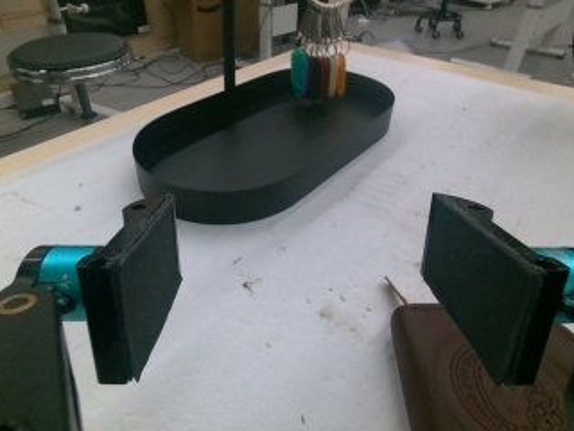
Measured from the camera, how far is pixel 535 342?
0.243 feet

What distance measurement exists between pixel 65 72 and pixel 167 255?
1050 millimetres

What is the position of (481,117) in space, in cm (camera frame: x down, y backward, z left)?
(-11.1, -45.2, -22.1)

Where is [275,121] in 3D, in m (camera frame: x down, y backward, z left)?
(-0.102, -0.423, 0.013)

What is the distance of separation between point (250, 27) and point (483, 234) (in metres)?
2.764

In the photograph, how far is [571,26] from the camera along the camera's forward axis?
2945 mm

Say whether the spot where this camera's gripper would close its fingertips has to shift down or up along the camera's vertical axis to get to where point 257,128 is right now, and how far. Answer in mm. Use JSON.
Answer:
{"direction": "up", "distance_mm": 99}

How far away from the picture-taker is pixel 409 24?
341.7cm

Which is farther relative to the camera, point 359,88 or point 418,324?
point 359,88

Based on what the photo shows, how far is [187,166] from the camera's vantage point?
346 mm

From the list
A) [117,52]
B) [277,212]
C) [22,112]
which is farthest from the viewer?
[22,112]

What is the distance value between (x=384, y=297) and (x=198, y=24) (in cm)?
251.2

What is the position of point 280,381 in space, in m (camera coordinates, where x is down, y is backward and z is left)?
(0.083, -0.194, 0.003)

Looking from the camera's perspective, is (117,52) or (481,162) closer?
(481,162)

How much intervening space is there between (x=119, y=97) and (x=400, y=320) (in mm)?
2162

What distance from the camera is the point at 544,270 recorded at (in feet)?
0.230

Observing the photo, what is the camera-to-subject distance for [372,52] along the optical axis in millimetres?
641

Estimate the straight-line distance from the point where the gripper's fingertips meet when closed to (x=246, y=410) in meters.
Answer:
0.110

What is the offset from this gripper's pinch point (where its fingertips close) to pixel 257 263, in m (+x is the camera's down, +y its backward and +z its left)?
(0.024, -0.143, 0.024)

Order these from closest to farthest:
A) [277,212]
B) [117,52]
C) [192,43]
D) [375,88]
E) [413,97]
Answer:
[277,212]
[375,88]
[413,97]
[117,52]
[192,43]

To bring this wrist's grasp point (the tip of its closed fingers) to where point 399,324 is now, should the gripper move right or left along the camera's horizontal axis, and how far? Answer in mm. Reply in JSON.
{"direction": "right", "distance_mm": 53}

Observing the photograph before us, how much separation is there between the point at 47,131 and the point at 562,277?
202.7cm

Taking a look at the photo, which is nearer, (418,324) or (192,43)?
(418,324)

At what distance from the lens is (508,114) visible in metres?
0.464

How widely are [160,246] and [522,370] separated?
0.079 meters

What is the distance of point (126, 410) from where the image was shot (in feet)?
0.583

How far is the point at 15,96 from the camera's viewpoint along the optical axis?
182.0cm
